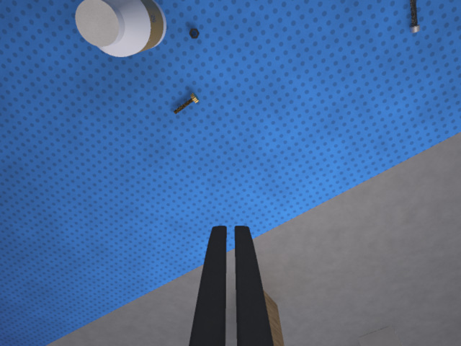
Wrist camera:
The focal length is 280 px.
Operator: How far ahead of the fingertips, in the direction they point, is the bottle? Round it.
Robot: 0.14 meters
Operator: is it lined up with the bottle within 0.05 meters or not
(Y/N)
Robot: N
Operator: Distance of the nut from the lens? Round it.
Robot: 0.30 meters
